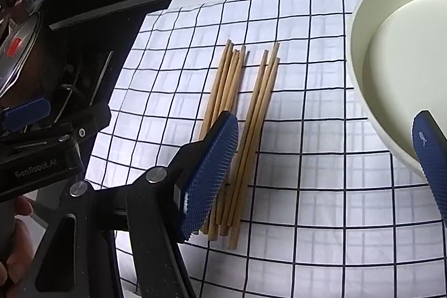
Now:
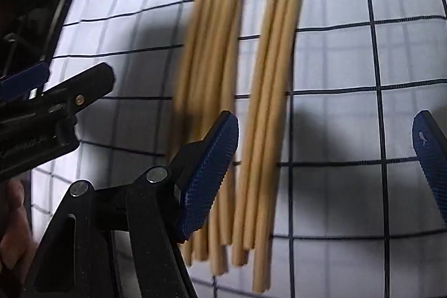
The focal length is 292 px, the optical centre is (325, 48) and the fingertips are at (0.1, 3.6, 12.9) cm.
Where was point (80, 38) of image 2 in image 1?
[129, 101]
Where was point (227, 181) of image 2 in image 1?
[223, 194]
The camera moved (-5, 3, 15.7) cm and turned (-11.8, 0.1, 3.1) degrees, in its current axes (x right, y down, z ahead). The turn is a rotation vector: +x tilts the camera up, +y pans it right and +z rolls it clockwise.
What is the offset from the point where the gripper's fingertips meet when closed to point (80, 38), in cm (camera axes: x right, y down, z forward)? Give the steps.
Match in image 1: (129, 101)
Lens distortion: too large to triangulate
Estimated depth ≈ 21.3 cm
Right of the camera ≈ -24.1 cm
Down from the camera ≈ -0.9 cm
From the fingertips = (right, down, depth) - fingertips = (-24.1, -0.9, 21.3) - (0.1, 3.6, 12.9) = (-24.2, -4.5, 8.4) cm
Between the fingers? no
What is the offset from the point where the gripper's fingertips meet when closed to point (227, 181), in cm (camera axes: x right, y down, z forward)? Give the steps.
Match in image 1: (223, 194)
Lens distortion: too large to triangulate
Estimated depth ≈ 14.1 cm
Right of the camera ≈ -5.3 cm
Down from the camera ≈ 7.2 cm
From the fingertips = (right, down, depth) - fingertips = (-5.3, 7.2, 14.1) - (0.1, 3.6, 12.9) = (-5.4, 3.6, 1.2) cm
Between the fingers? no
